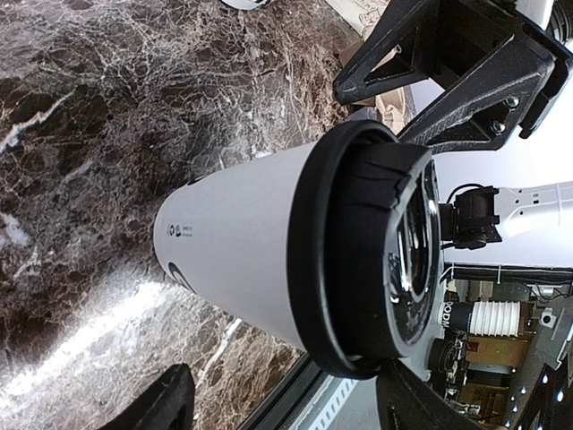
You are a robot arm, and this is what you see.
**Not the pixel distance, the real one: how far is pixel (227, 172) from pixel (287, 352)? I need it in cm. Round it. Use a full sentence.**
From pixel (227, 172) to pixel (287, 352) it is 18 cm.

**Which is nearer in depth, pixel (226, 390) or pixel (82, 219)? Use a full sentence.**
For pixel (226, 390) versus pixel (82, 219), closer to the camera is pixel (82, 219).

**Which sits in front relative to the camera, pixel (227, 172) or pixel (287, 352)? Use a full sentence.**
Between pixel (227, 172) and pixel (287, 352), the one closer to the camera is pixel (227, 172).

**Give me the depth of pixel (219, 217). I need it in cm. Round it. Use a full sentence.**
Pixel (219, 217) lies at roughly 10 cm from the camera.

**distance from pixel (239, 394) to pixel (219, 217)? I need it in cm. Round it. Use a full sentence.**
Pixel (239, 394) and pixel (219, 217) are 16 cm apart.

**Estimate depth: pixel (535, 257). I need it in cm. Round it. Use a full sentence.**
The distance between the lens and pixel (535, 257) is 55 cm.

